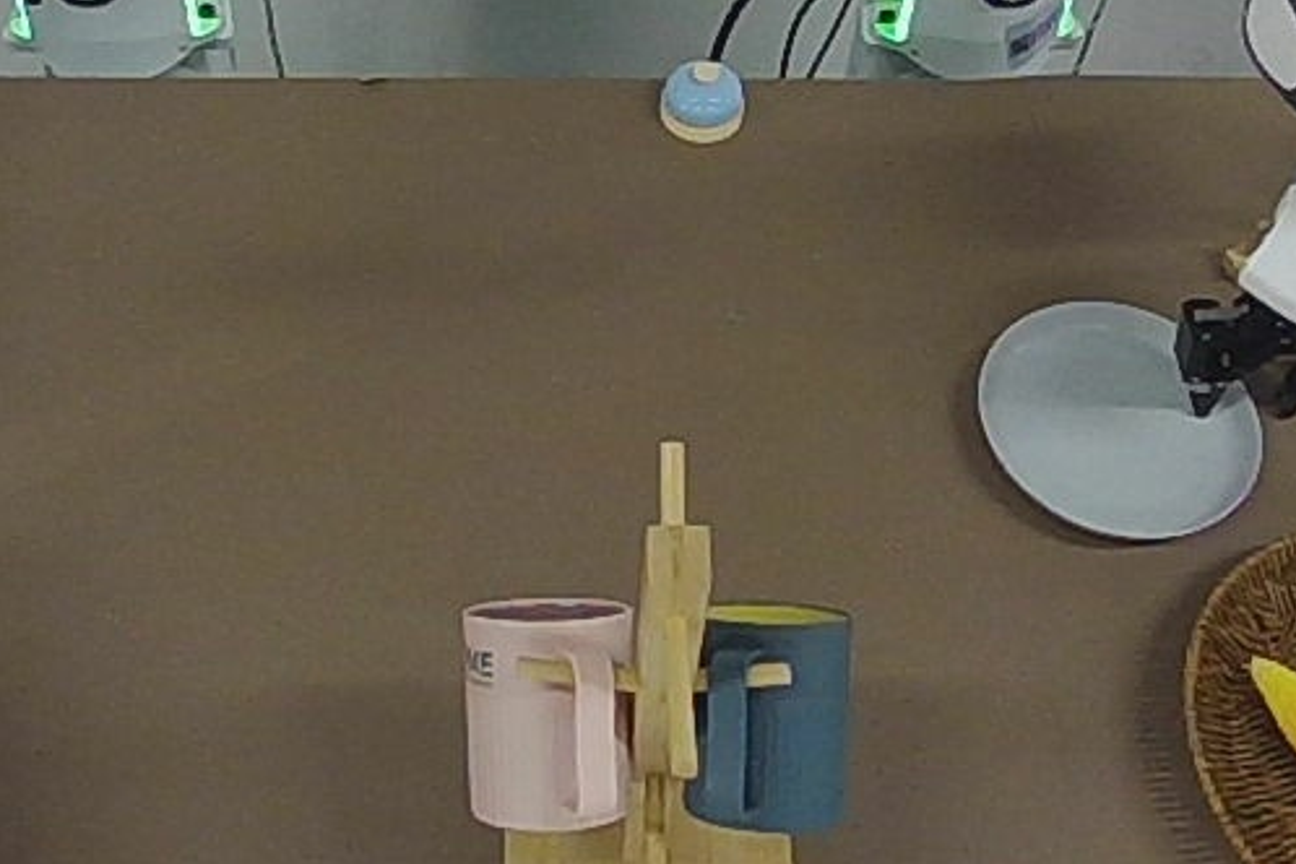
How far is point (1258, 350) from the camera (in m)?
1.004
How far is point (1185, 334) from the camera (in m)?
1.019
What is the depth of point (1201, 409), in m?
1.068
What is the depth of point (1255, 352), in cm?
100.7
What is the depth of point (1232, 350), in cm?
102.6
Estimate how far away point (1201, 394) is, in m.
1.058
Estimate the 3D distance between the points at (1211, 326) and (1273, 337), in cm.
3.9
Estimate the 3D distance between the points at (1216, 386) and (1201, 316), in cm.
6.6
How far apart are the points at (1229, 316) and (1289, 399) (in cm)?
11.8
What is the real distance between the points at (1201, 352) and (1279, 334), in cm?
4.7
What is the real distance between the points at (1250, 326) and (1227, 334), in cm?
4.0
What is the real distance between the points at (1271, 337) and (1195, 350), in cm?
4.5
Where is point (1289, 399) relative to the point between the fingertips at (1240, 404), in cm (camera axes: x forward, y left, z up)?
-1.1, -2.9, 0.4
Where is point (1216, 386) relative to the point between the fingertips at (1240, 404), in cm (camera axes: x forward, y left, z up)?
-4.4, 3.4, 1.3
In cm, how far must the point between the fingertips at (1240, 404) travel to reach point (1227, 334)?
7.6
